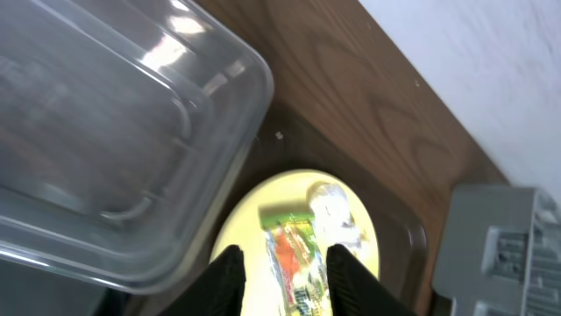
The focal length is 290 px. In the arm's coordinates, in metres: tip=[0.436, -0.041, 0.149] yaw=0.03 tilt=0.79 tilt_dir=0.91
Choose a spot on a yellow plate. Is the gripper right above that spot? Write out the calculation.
Yellow plate: at (283, 189)
Going straight down, the gripper lands at: (175, 220)
Offset right in the image ≈ 0.091 m
Offset up in the image ≈ 0.026 m
Image right, in the arm's axes = (cos(yaw), sin(yaw)) = (cos(0.03), sin(0.03)) = (1.000, 0.030)
Image up, in the arm's axes = (-sin(yaw), cos(yaw)) = (-0.030, 1.000)
Move = offset right · image right + offset up · image up = 0.091 · (1.000, 0.030) + 0.026 · (-0.030, 1.000) = (0.090, 0.029) m
Target = tip + move = (0.436, -0.041) + (0.090, 0.029) = (0.526, -0.012) m
Distance to move = √(0.090² + 0.029²) = 0.095 m
Lined up (within 0.02 m)? 0.095 ≥ 0.02, so no
